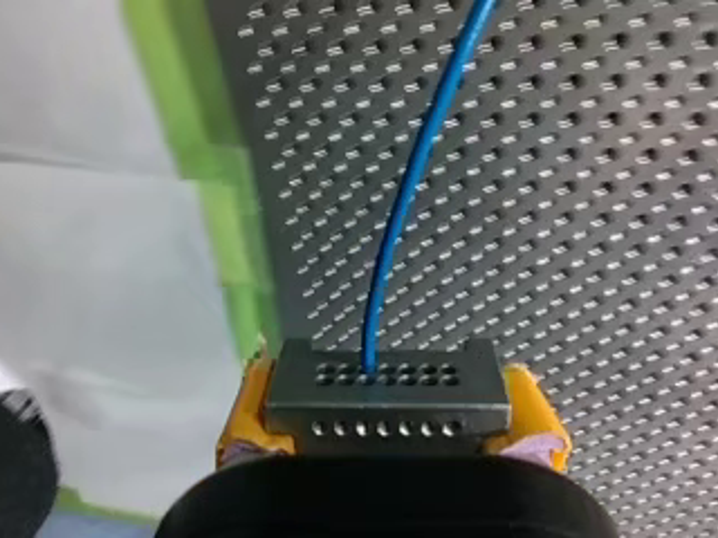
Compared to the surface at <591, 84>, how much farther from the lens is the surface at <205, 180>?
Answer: about 4.0 inches
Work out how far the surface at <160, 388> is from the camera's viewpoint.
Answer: about 23.9 inches
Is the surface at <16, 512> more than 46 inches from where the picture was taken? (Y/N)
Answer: N
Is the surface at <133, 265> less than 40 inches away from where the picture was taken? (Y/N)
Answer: Y
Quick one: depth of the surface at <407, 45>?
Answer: about 14.0 inches
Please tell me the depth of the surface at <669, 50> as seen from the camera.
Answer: about 12.7 inches
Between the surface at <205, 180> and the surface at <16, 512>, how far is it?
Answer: about 18.6 inches
